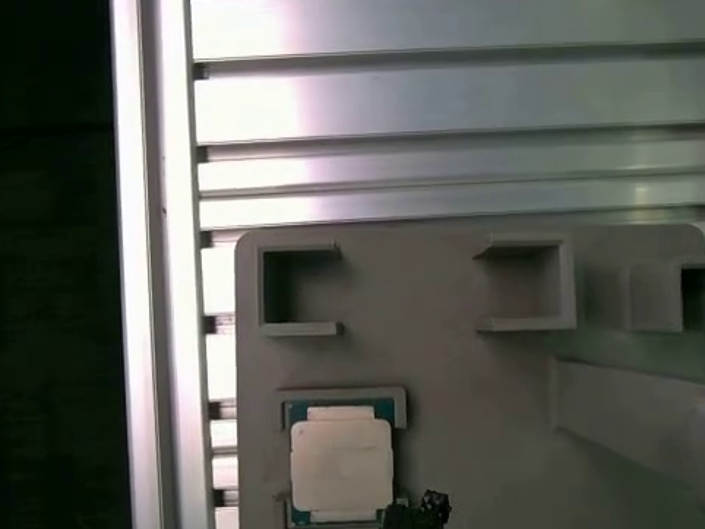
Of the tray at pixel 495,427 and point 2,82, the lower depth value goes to the tray at pixel 495,427.
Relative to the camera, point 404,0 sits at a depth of 283 mm.
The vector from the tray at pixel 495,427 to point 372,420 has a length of 58 mm.
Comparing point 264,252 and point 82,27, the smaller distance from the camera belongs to point 264,252.
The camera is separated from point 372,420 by 243 mm.
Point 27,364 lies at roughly 1093 mm from the camera.
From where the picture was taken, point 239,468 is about 257 mm away.
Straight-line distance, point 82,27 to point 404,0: 1068 mm.
